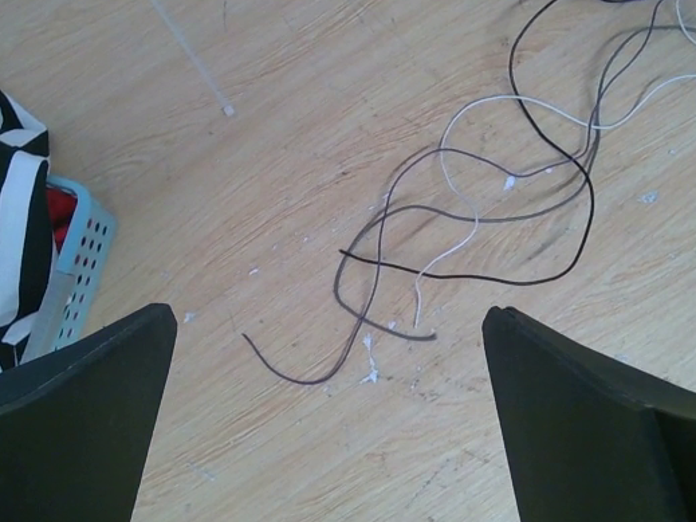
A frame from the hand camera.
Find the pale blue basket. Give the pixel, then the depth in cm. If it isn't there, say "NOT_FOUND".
(77, 266), 40 cm
